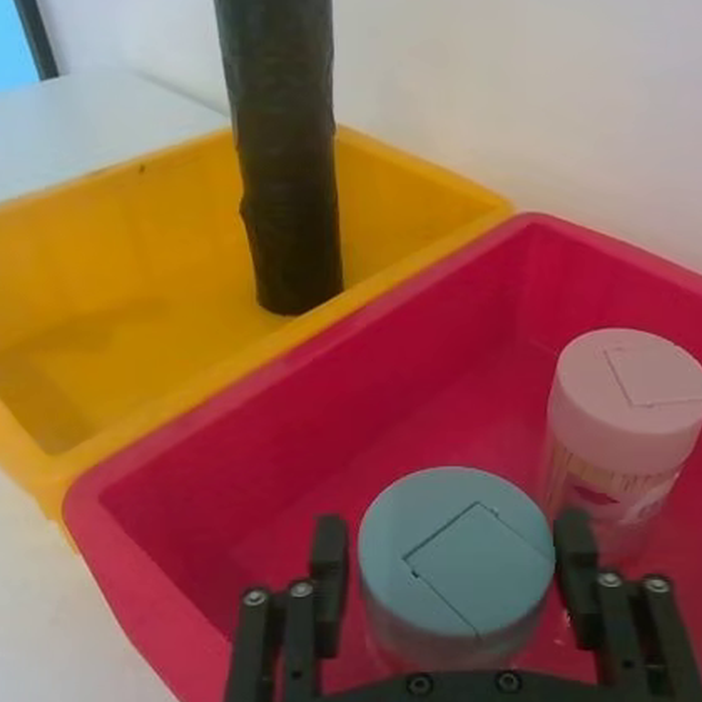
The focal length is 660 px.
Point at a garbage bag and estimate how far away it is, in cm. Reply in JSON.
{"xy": [281, 136], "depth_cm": 29.1}
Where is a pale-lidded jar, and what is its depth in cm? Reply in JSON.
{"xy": [627, 420], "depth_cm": 20.2}
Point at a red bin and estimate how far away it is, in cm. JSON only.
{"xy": [204, 470], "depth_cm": 22.2}
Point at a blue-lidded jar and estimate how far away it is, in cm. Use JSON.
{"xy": [455, 562], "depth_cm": 16.0}
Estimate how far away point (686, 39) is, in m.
0.299
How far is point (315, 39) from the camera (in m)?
0.273
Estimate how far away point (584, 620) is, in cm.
14.4
